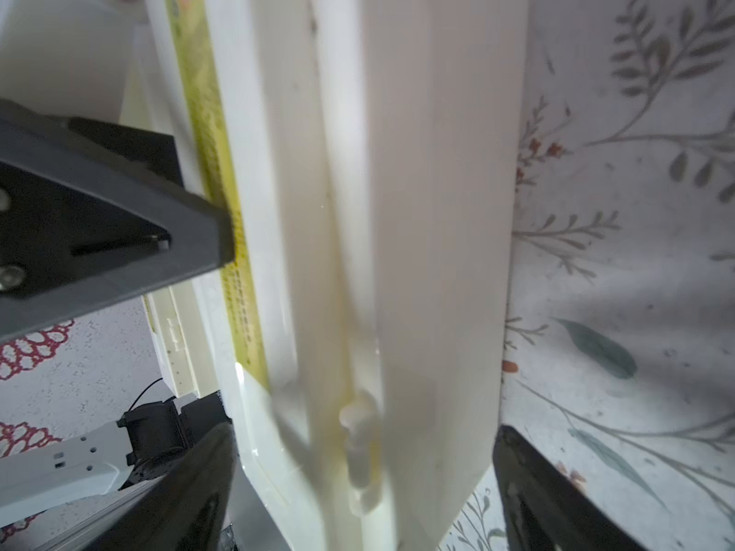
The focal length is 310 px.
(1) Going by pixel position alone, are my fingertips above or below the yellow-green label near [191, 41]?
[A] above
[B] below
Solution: [B] below
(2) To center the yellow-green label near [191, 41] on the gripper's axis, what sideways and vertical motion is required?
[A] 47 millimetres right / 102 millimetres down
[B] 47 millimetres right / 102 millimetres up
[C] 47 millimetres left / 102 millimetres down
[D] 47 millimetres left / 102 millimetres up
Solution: [D] 47 millimetres left / 102 millimetres up
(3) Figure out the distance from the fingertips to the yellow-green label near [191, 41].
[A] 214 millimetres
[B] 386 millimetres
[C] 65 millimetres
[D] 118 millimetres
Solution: [D] 118 millimetres
